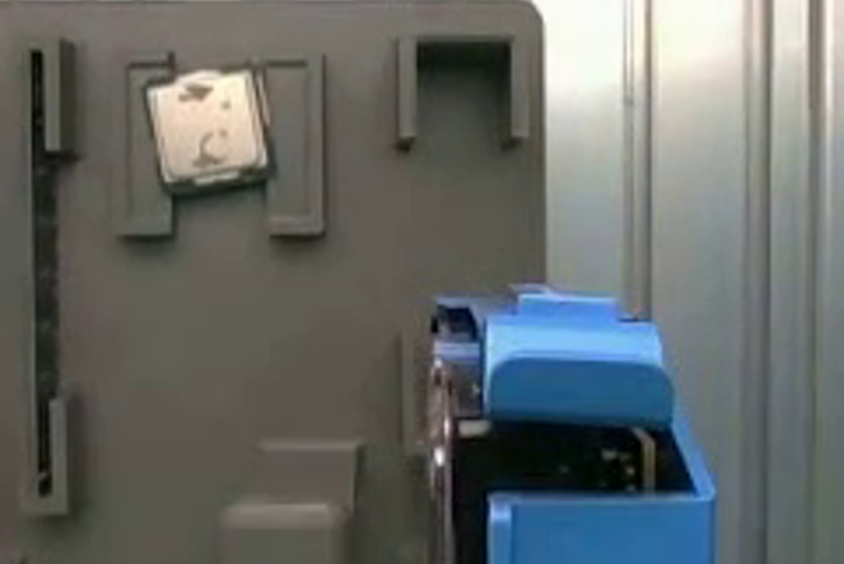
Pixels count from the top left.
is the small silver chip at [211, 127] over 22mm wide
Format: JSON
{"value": true}
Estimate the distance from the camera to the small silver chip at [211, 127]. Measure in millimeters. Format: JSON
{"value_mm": 429}
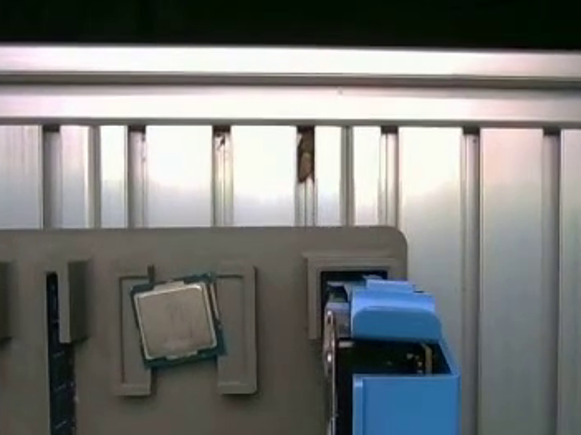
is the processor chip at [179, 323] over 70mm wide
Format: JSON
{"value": false}
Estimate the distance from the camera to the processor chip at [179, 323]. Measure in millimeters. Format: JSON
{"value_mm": 292}
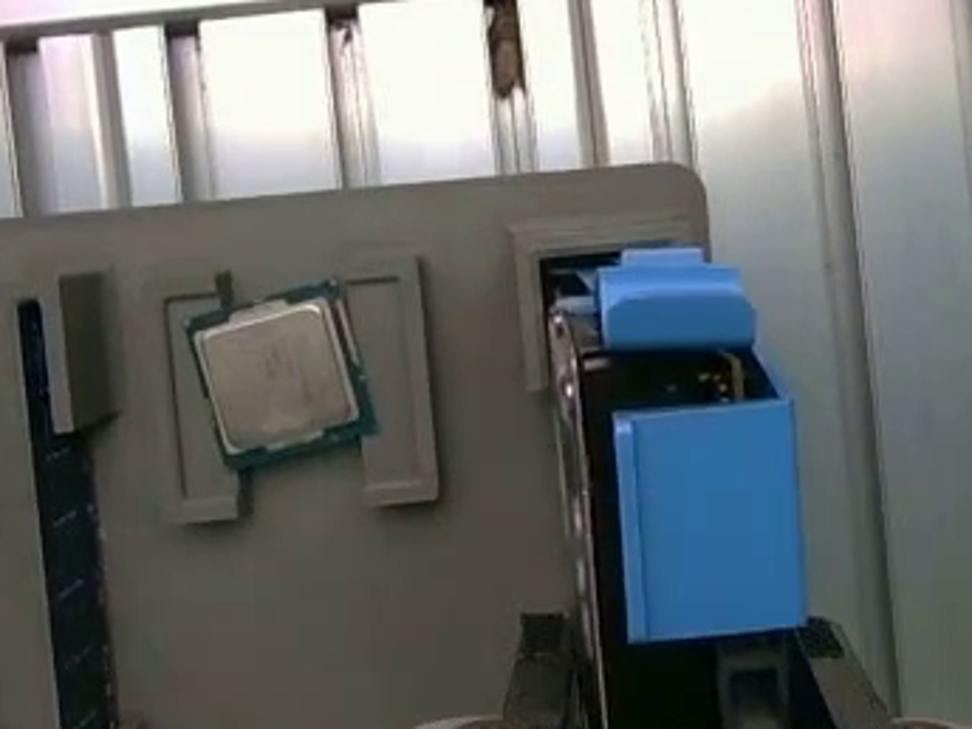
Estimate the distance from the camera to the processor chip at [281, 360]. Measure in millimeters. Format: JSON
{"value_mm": 260}
